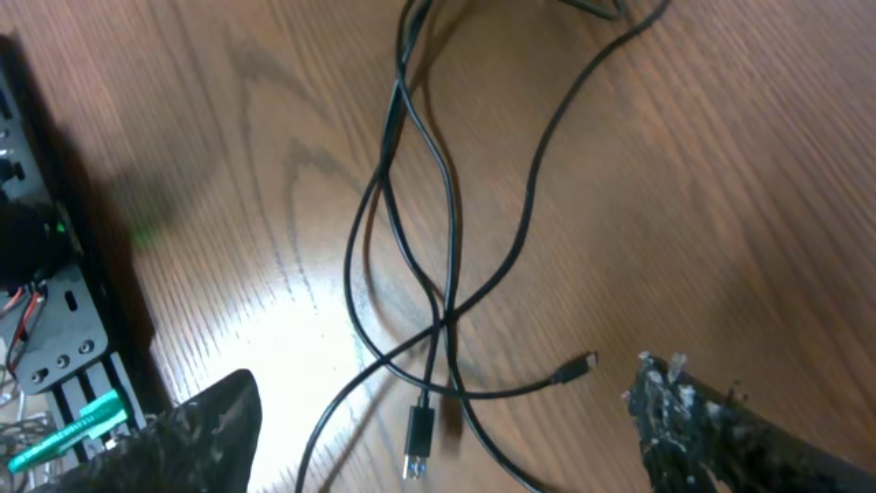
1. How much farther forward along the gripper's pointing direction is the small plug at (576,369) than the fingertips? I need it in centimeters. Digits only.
15.7
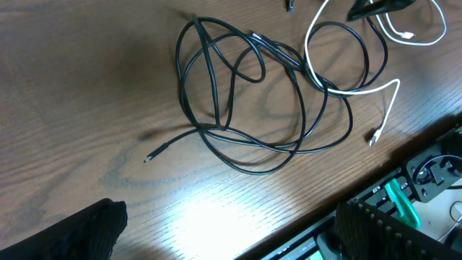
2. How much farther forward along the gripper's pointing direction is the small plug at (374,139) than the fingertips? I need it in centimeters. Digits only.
24.9
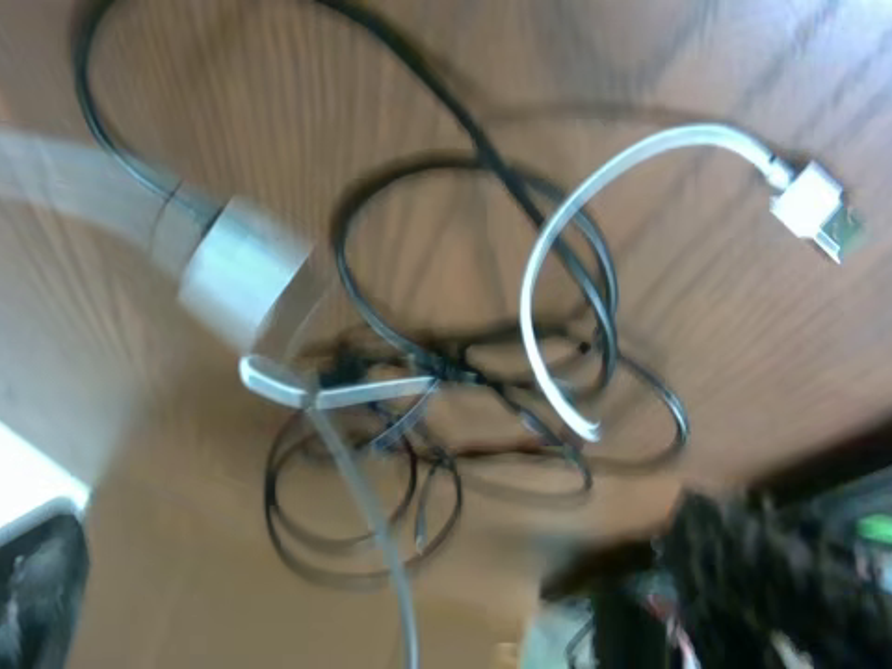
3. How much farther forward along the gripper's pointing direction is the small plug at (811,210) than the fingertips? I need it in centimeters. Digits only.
10.1
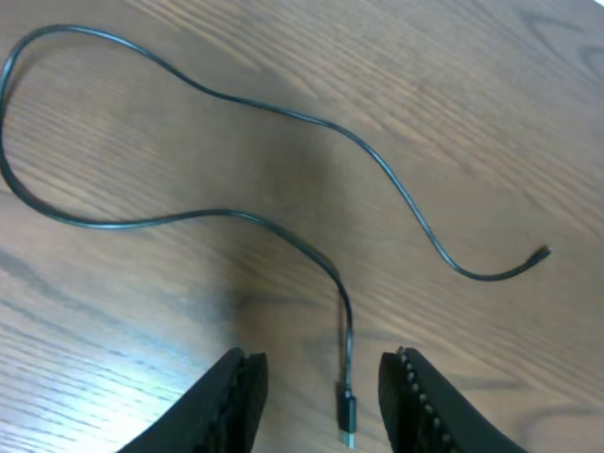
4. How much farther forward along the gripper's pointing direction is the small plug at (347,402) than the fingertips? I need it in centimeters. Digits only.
16.2
